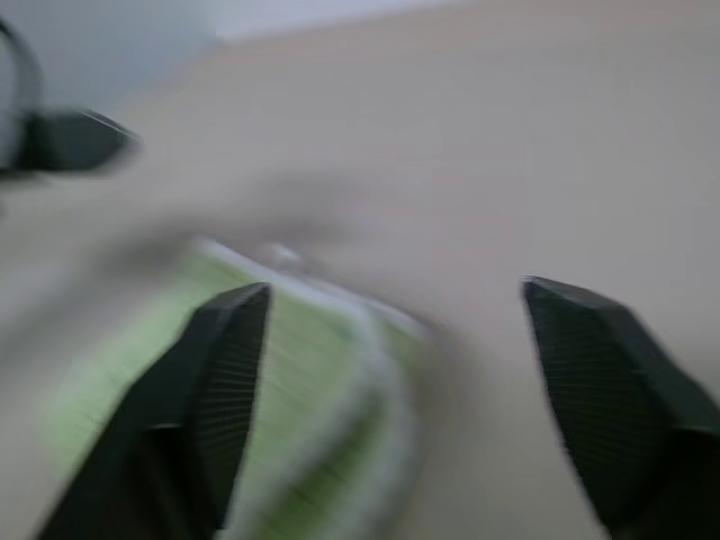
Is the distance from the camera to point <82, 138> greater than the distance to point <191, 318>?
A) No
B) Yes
B
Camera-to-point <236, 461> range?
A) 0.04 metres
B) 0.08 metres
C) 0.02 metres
B
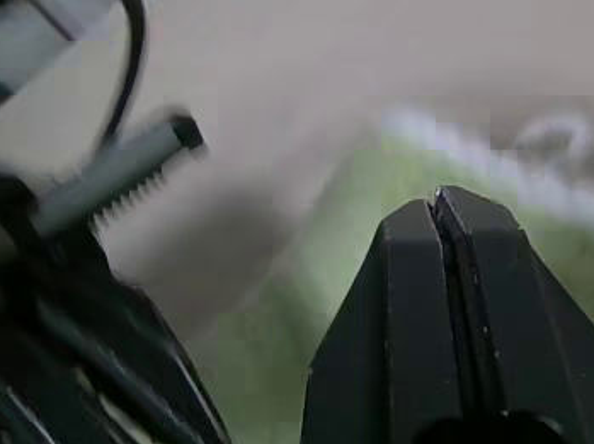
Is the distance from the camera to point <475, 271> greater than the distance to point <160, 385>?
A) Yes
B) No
B
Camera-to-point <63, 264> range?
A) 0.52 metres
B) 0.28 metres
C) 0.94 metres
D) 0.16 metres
D
